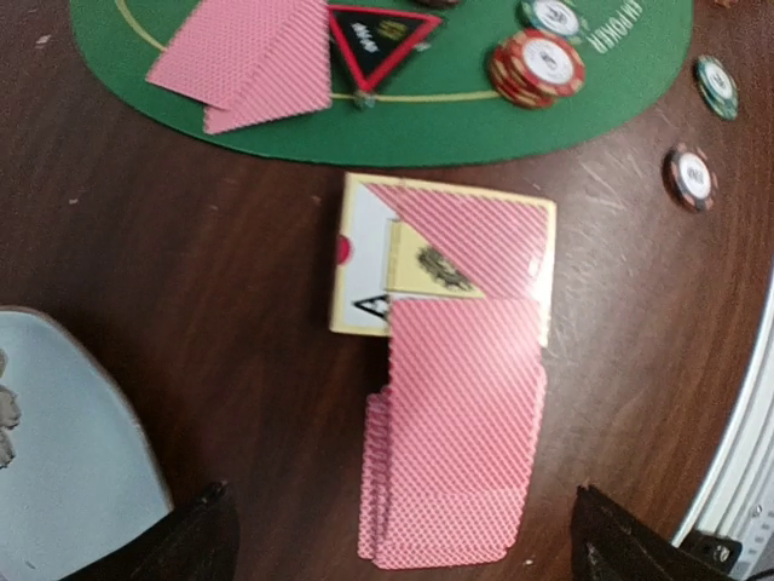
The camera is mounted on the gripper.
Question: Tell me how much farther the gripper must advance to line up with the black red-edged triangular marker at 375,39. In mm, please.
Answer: 142mm

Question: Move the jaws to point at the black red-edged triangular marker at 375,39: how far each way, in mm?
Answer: left: 13mm; up: 133mm

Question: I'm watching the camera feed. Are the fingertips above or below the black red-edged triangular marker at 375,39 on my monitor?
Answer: below

